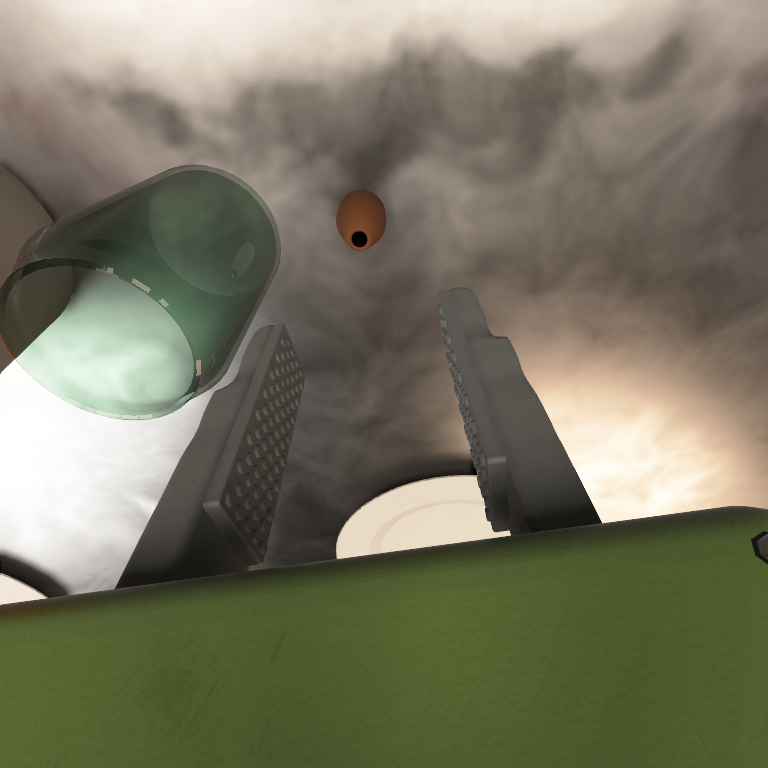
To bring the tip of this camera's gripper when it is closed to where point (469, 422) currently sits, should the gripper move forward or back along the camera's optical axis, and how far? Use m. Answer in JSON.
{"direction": "back", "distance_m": 0.059}

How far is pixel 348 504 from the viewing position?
1.321 ft

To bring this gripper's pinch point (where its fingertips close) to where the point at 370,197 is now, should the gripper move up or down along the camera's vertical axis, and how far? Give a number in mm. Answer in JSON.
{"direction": "up", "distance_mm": 79}

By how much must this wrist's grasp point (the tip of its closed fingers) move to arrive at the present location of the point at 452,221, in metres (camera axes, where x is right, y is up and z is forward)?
(0.046, 0.075, 0.102)

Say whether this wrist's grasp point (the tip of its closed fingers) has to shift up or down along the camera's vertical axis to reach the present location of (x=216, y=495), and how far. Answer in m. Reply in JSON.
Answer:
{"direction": "down", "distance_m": 0.042}

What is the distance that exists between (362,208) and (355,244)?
0.76 inches

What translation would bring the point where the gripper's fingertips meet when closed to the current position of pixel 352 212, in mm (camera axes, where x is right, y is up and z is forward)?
(-11, 67, 69)

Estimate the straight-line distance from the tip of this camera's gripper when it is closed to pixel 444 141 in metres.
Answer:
0.138

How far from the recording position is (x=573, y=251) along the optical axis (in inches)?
10.17

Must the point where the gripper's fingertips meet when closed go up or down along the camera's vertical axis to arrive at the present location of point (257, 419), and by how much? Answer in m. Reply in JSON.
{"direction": "down", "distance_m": 0.030}

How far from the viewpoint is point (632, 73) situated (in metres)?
0.206

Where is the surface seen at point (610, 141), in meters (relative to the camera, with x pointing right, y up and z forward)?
(0.121, 0.130, 0.223)

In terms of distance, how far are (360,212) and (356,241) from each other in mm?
30

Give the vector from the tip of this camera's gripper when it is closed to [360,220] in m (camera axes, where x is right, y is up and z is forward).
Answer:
(-0.006, 0.060, 0.064)

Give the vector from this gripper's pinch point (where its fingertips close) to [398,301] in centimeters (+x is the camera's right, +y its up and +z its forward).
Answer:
(1.5, 3.3, 13.2)

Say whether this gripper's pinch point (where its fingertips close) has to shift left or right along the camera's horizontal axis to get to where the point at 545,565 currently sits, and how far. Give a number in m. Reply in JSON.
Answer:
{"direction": "right", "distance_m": 0.022}

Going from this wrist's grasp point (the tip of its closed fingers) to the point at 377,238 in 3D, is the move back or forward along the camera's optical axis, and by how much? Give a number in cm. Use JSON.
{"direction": "forward", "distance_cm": 7.7}

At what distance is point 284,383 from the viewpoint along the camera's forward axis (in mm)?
121

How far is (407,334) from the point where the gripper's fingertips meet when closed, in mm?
149

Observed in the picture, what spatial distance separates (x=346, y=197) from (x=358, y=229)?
0.039m
